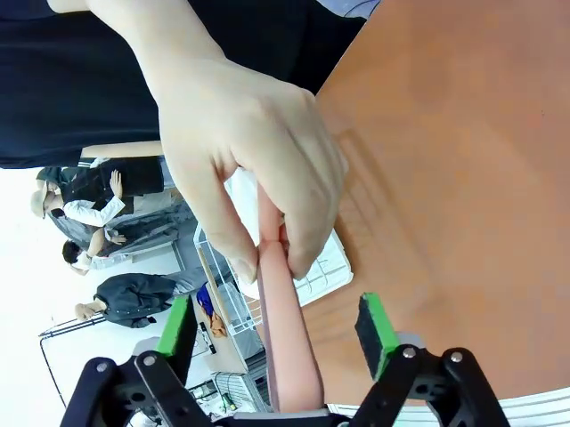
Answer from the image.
Measured from the camera, the spot at pixel (x=414, y=68) sits behind the spot at pixel (x=307, y=187) by 20 centimetres.
Measured from the camera, the spot at pixel (x=17, y=205) sits behind the spot at pixel (x=531, y=265) by 319 centimetres.
Measured from the camera, the spot at pixel (x=257, y=378) sits behind the spot at pixel (x=534, y=100) by 156 centimetres.
